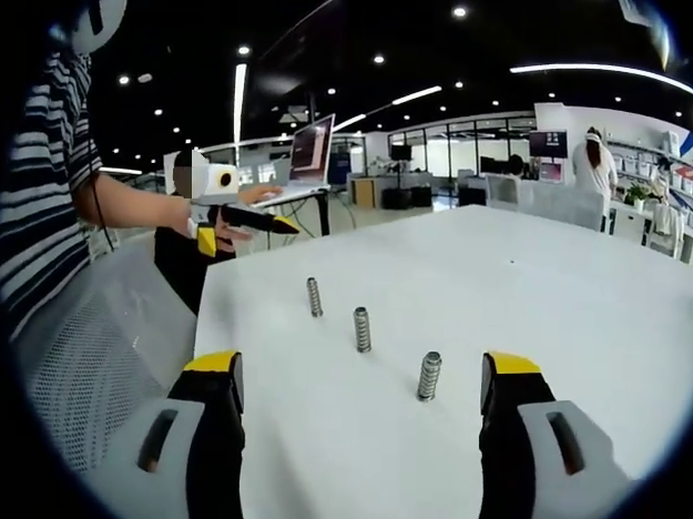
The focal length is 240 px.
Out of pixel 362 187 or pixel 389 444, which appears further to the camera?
pixel 362 187

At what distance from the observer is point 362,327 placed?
0.24m

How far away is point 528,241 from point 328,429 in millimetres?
686

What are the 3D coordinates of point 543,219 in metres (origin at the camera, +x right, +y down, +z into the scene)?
(0.875, -0.176, 0.761)

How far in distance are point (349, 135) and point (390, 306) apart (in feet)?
19.33

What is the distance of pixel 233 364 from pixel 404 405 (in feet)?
0.49

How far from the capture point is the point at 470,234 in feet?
2.08

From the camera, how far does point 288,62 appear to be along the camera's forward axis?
2.63m

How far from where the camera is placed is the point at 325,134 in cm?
70.0

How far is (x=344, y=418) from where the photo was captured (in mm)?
173

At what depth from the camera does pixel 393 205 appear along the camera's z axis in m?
5.20

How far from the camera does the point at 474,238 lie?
59.2cm

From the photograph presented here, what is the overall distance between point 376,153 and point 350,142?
0.70 meters

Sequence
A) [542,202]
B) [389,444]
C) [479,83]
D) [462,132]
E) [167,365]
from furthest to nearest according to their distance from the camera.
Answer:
1. [462,132]
2. [479,83]
3. [542,202]
4. [167,365]
5. [389,444]

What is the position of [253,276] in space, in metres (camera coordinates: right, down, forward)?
(-0.208, 0.039, 0.495)

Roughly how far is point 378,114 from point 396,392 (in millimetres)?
6161

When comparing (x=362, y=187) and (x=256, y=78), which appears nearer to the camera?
(x=256, y=78)

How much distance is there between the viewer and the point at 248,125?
4.72 meters

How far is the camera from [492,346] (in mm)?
223

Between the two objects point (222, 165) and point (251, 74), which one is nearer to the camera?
point (222, 165)

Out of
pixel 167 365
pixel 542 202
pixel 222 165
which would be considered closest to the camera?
pixel 167 365

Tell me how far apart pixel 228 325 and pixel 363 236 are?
0.48 m

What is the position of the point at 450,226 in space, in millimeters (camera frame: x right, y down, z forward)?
(352, -110, 736)
